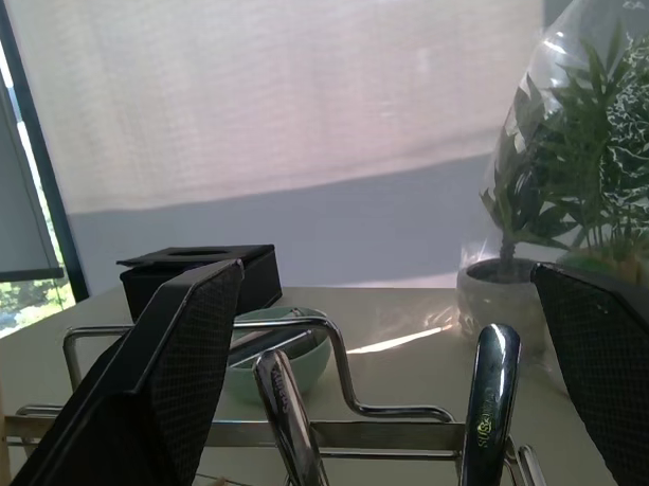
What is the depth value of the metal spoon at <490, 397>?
Roughly 4.1 in.
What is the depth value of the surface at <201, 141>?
Roughly 34.8 in.
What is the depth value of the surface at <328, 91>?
Roughly 30.6 in.
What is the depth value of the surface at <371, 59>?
Roughly 29.1 in.
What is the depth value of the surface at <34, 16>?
Roughly 36.8 in.
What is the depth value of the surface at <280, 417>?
Roughly 4.8 in.
